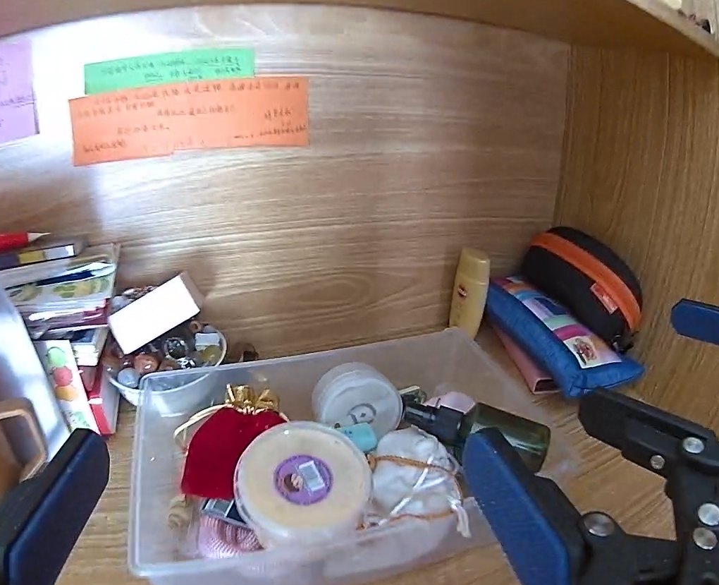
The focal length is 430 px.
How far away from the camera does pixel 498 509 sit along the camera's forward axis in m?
0.085

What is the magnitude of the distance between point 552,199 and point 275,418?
364 mm

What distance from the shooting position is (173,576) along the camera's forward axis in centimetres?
13.9

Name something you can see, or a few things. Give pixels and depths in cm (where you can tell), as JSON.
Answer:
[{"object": "cream tub", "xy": [301, 480], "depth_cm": 17.3}, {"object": "red pouch", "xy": [228, 449]}, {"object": "clear plastic bin", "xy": [218, 581]}, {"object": "white drawstring bag", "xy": [412, 473], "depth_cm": 20.9}]

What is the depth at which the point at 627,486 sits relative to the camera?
269mm

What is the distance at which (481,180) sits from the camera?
39.1 centimetres

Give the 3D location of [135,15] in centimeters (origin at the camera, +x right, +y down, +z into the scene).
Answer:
(-15.0, -20.4, 23.7)

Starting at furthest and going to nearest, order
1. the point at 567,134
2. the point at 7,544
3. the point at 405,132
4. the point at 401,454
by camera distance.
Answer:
the point at 567,134 > the point at 405,132 > the point at 401,454 > the point at 7,544

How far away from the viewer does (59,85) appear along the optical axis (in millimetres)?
235

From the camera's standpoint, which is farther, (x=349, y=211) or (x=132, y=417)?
(x=349, y=211)

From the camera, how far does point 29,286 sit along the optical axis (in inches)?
8.71

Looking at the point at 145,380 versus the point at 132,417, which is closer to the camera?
the point at 145,380

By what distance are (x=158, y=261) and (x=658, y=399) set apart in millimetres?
494

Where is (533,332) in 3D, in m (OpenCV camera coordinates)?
(0.167, 0.035, 0.392)

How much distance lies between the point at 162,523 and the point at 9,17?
33.6 centimetres

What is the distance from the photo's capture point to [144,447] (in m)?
0.213

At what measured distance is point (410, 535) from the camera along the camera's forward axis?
171 millimetres

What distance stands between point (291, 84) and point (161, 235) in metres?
0.155
